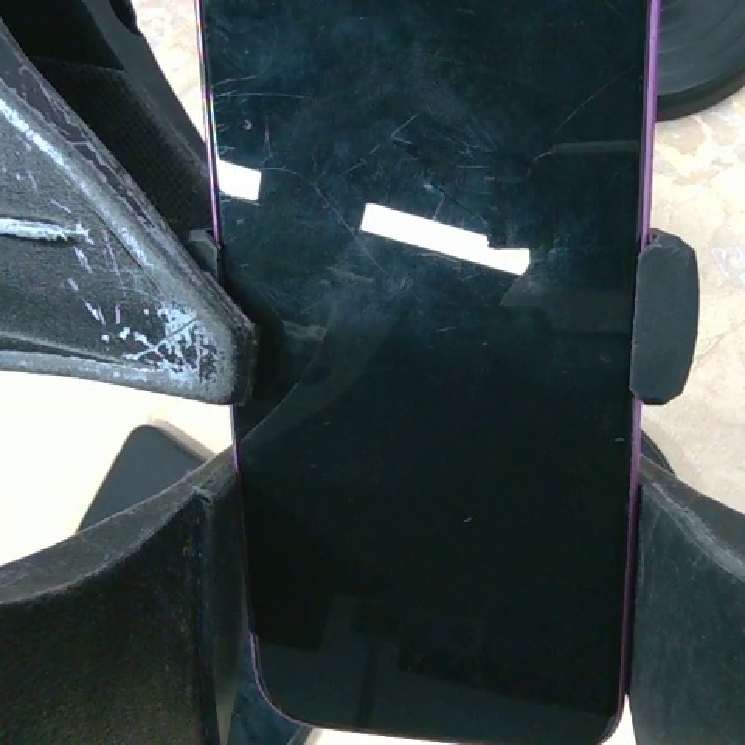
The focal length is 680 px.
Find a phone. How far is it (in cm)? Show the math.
Location: (429, 123)
Edge pixels: (264, 372), (627, 372)
Size in the image = 627 - 264 = 363 px
Real size ≈ 5.9 cm
Distance from the camera = focal length × real size / size in the image = 680 × 5.9 / 363 = 11.1 cm
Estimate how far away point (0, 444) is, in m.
0.369
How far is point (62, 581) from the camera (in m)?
0.071
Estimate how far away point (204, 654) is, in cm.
9.6
